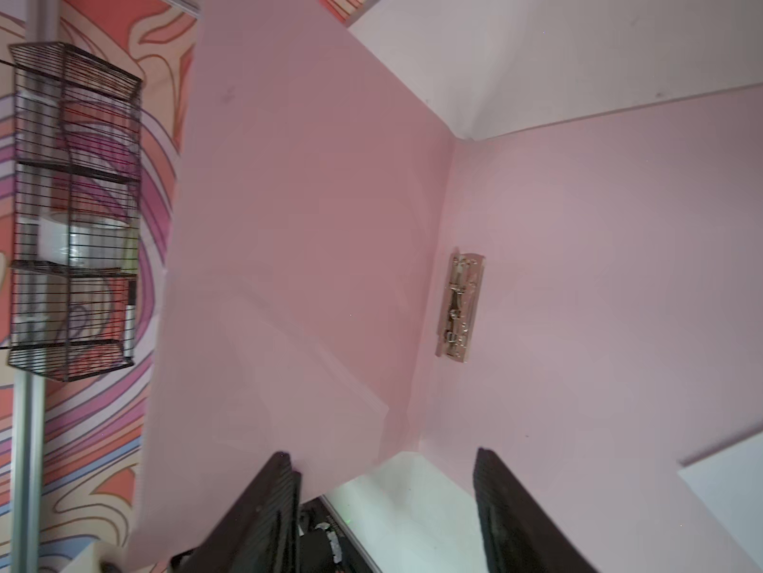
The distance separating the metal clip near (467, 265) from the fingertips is 24.8 cm.
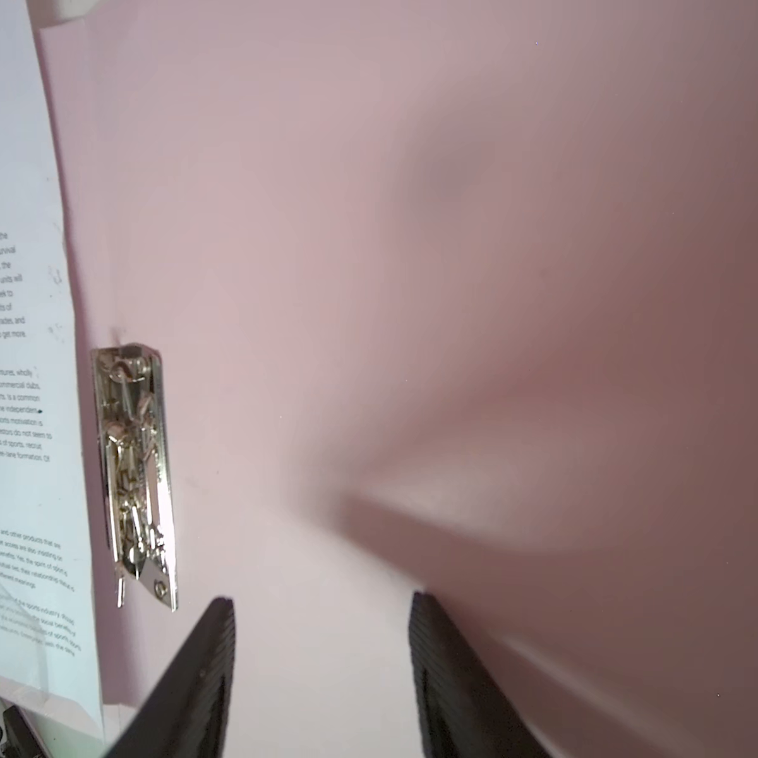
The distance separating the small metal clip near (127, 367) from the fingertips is 9.7 cm.
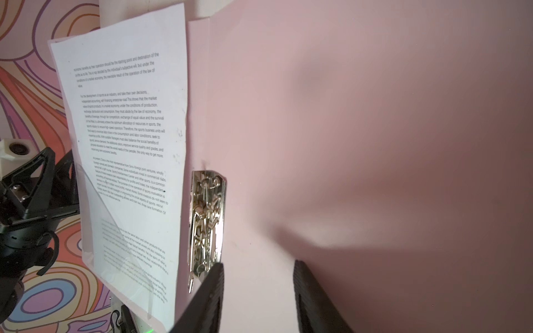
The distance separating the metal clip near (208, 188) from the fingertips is 6.9 cm.
